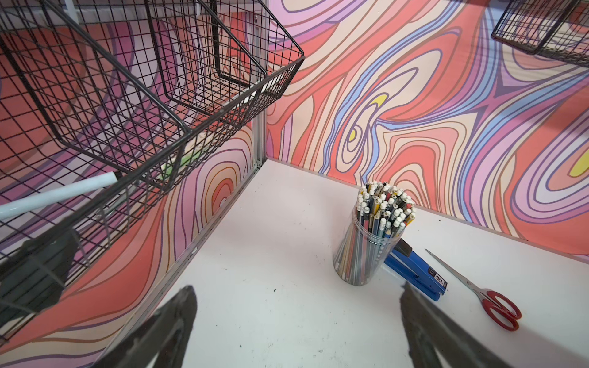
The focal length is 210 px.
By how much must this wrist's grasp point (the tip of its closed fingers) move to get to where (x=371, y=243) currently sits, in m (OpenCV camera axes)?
(0.119, 0.041, 0.228)

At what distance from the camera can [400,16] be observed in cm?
40.4

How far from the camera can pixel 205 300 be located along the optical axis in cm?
35.6

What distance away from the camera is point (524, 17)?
347mm

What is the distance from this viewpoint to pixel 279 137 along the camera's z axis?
63.9 cm

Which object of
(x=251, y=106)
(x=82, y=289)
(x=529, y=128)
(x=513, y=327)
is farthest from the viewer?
(x=529, y=128)

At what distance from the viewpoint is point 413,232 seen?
0.52m

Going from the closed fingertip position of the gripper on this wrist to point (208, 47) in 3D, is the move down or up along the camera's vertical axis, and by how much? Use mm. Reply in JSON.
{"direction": "up", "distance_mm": 247}

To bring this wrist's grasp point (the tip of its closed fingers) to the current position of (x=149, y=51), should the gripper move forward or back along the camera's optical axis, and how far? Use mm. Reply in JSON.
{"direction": "forward", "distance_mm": 150}

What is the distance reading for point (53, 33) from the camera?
159 millimetres

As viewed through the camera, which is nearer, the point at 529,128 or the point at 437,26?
the point at 437,26

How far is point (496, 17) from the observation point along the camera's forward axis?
36.7 centimetres

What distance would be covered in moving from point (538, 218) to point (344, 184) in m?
0.49

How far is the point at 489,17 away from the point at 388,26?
169 millimetres

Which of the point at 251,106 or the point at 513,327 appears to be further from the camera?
the point at 513,327

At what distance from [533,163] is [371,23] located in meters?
0.47

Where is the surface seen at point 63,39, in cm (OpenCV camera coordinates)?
(-18.8, -10.7, 16.7)

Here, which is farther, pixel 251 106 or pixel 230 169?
pixel 230 169

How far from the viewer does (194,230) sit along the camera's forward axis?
0.46 metres

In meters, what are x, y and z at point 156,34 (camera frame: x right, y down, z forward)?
(-0.164, -0.161, 0.242)

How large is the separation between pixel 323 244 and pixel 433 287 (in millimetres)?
220

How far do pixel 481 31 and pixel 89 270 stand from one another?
0.73 metres

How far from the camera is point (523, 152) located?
1.513 ft

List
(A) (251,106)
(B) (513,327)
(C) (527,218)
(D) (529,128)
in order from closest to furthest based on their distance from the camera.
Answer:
(A) (251,106)
(B) (513,327)
(D) (529,128)
(C) (527,218)

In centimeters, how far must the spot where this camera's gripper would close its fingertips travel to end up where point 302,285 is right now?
32.8

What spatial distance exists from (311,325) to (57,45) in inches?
17.17

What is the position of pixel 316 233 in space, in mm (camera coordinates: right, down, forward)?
(48, 115, 482)
